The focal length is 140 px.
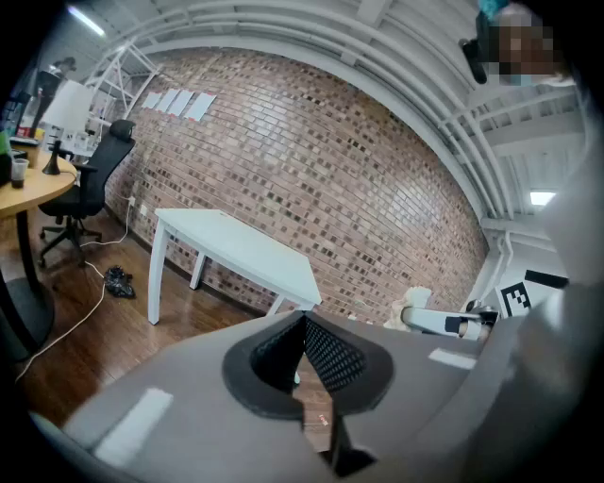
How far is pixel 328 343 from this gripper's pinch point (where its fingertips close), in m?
0.037

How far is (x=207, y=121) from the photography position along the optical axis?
879 mm

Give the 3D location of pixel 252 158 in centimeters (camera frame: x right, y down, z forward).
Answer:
(-37.8, -64.1, 98.1)

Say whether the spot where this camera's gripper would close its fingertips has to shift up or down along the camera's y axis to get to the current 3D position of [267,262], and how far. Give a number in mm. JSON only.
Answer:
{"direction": "down", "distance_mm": 48}

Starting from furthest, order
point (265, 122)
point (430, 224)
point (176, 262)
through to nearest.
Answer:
point (430, 224), point (176, 262), point (265, 122)

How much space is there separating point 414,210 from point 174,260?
2352mm

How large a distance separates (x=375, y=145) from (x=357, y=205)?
0.579 m

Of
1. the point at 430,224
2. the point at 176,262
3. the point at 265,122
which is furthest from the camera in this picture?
the point at 430,224

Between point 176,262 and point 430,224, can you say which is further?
point 430,224

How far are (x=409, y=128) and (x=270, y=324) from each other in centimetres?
189.0

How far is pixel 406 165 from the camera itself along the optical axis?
1079 mm

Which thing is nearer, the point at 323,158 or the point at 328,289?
the point at 323,158

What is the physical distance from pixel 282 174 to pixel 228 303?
1.222 m

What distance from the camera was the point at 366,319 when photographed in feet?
4.329

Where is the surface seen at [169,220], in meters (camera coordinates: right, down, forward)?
(-0.525, -0.081, 0.444)

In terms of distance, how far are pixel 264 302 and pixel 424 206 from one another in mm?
1822

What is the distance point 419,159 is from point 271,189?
148.8cm

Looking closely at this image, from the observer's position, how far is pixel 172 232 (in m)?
0.481

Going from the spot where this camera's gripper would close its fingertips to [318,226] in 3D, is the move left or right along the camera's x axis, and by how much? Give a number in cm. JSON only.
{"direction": "right", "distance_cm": 12.9}

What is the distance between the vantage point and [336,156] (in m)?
1.027

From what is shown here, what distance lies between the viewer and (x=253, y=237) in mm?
864

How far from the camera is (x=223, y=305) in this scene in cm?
112.1

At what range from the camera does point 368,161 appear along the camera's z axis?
41.40 inches

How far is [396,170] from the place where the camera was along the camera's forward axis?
108.0 cm

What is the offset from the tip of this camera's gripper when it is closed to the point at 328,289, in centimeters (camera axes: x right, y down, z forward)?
(23.8, 38.0, 110.5)

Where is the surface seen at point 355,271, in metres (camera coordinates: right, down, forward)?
(0.481, 0.274, 1.205)
